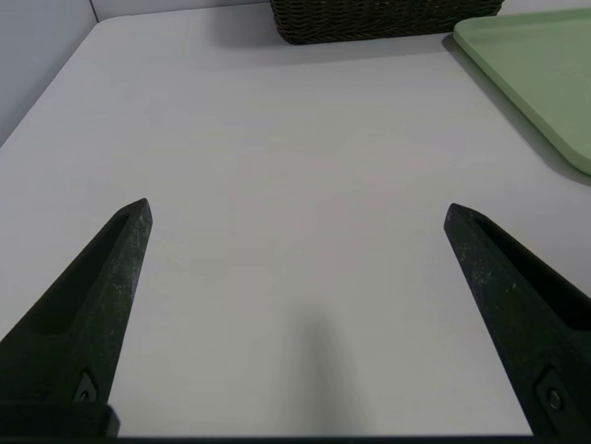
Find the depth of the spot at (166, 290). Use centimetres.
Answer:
21.0
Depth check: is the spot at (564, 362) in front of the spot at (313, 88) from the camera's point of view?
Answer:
yes
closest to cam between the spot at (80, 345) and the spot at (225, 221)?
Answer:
spot at (80, 345)
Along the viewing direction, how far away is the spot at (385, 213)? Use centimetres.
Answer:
24.6
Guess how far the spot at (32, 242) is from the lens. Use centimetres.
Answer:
23.7
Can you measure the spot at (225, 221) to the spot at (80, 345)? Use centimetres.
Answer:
17.7
